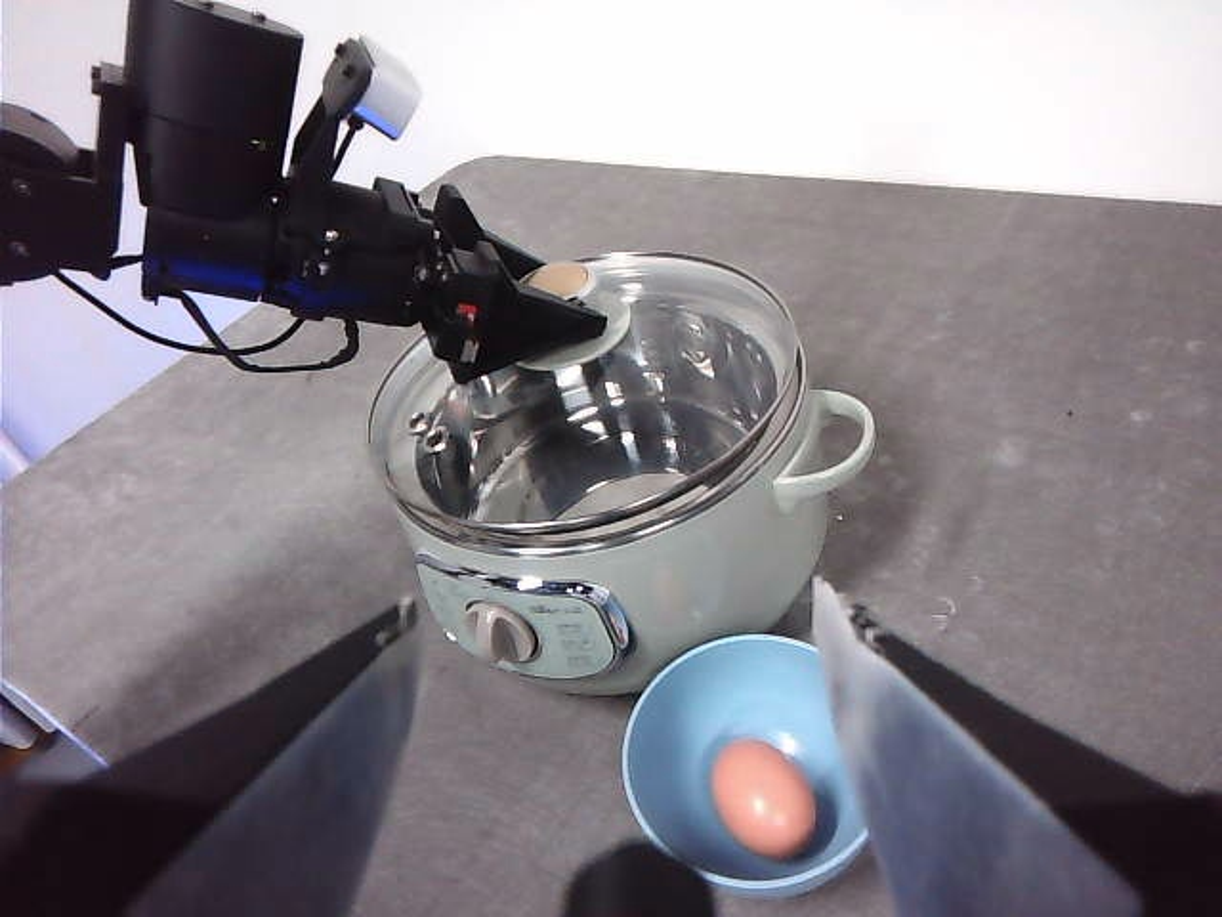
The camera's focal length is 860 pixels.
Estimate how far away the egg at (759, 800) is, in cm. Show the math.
Physical size: about 4.3 cm
Edge pixels: (729, 831), (796, 765)
Size in the image = sqrt((796 - 729)^2 + (831 - 765)^2) = 94 px
Depth = focal length * physical size / size in the image = 860 * 4.3 / 94 = 39.3 cm
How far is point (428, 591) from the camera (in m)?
0.445
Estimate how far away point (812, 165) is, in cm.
87.9
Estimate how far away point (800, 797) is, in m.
0.384
